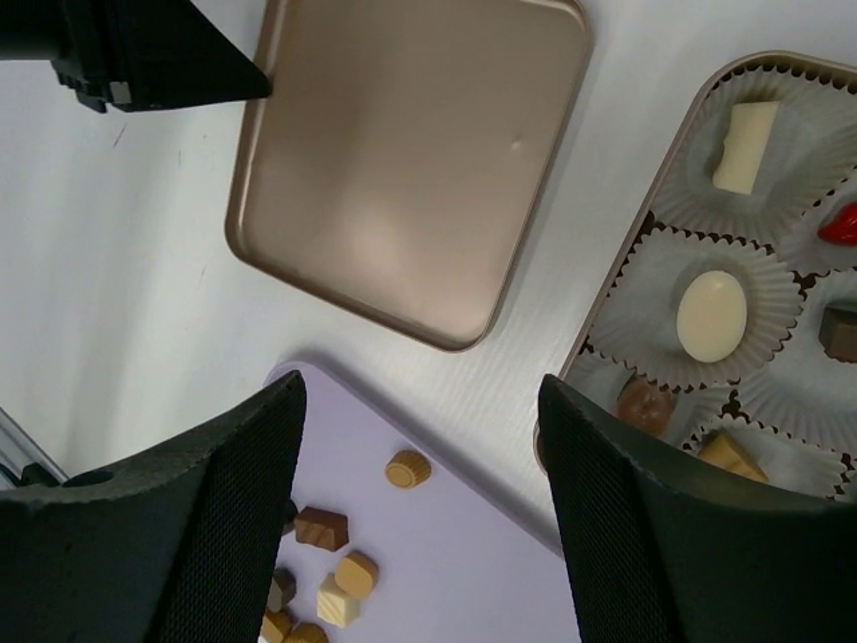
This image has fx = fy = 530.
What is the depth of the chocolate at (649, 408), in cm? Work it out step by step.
Physical size ~ 2.5 cm
Edges: (620, 393), (670, 419)
Size in pixels = sqrt((670 - 620)**2 + (419 - 393)**2) = 56 px
Depth = focal length * physical size / size in pixels = 530 * 2.5 / 56 = 23.7 cm
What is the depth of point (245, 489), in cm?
10.4
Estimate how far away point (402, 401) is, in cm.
32.0
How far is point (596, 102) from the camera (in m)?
0.248
